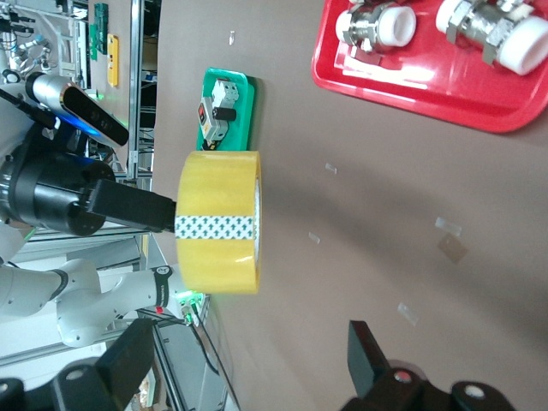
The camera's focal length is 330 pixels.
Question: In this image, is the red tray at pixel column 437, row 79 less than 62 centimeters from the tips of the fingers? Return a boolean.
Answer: true

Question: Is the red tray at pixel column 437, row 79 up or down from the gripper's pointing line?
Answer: up

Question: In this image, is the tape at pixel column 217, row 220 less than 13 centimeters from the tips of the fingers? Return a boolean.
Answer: true

